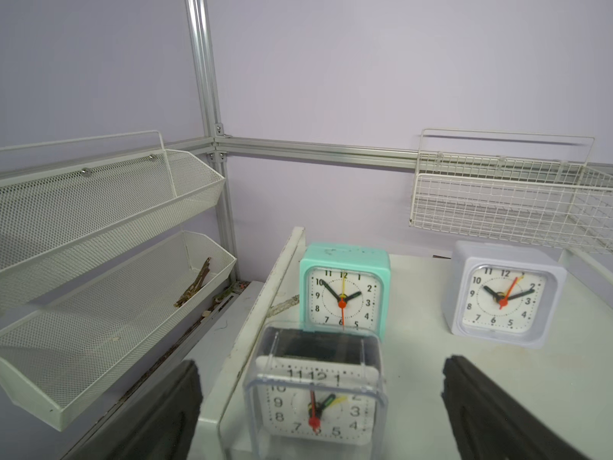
the spot at pixel (x=294, y=37) depth value (cm): 51.2
sensor-to-spot at pixel (x=187, y=156) distance (cm): 51.3
the spot at pixel (x=366, y=46) depth estimate (cm): 46.8
measured depth of the spot at pixel (x=232, y=205) (cm): 74.4
depth of the spot at pixel (x=377, y=366) (cm): 11.1
